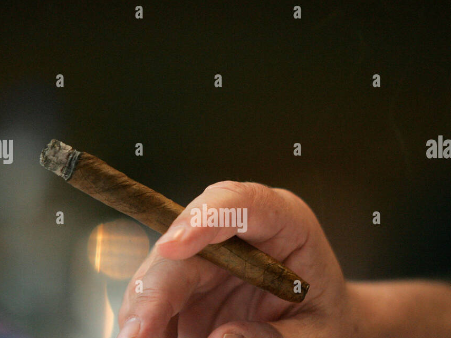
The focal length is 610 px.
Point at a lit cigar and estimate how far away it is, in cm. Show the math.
Pixel: (164, 216)
Edges: (42, 150), (306, 294)
Size in pixels = √((306 − 42)² + (294 − 150)²) = 301 px
True size ≈ 13.0 cm
Depth = focal length × true size / size in pixels = 610 × 13.0 / 301 = 26.3 cm
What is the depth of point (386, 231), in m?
0.34
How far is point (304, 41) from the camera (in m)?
0.34
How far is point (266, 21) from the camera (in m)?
0.33
